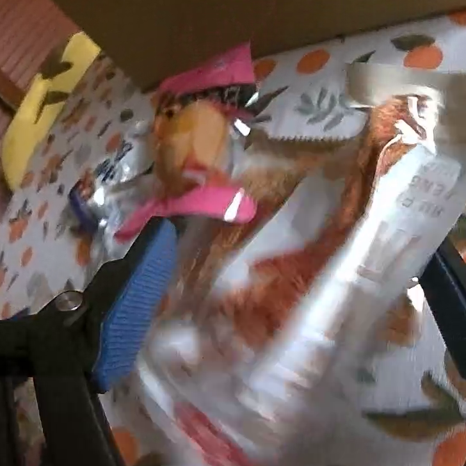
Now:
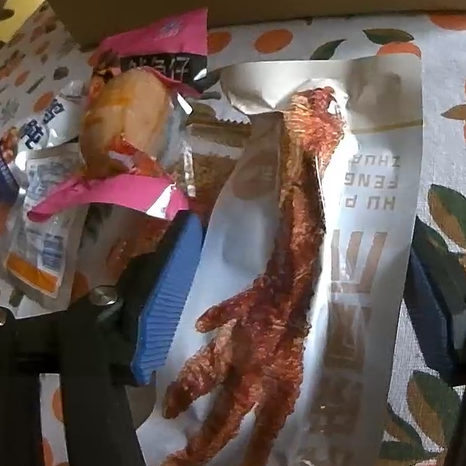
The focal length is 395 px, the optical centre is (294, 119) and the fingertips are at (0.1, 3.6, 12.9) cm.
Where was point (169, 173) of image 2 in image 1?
[237, 184]
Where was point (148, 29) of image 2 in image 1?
[201, 68]
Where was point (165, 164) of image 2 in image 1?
[233, 177]
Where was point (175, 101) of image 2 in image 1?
[233, 126]
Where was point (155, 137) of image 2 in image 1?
[221, 155]
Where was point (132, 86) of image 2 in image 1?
[195, 115]
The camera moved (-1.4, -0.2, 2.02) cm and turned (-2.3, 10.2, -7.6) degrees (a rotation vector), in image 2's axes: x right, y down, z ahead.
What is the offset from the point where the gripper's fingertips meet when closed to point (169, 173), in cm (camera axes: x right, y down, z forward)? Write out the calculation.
Match in image 1: (237, 184)
Lens distortion: too large to triangulate
Estimated depth ≈ 13.8 cm
Right of the camera ≈ -4.6 cm
Down from the camera ≈ 2.0 cm
Offset = (right, down, depth) - fingertips = (-4.6, 2.0, 13.8) - (0.1, 3.6, 12.9) = (-4.7, -1.6, 0.9) cm
Would closing now pinch that exact spot? maybe
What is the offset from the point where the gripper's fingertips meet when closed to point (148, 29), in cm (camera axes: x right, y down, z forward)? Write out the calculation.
Match in image 1: (201, 68)
Lens distortion: too large to triangulate
Estimated depth ≈ 18.3 cm
Right of the camera ≈ -7.3 cm
Down from the camera ≈ -4.5 cm
Offset = (right, down, depth) - fingertips = (-7.3, -4.5, 18.3) - (0.1, 3.6, 12.9) = (-7.4, -8.1, 5.4) cm
Would closing now pinch that exact spot? no
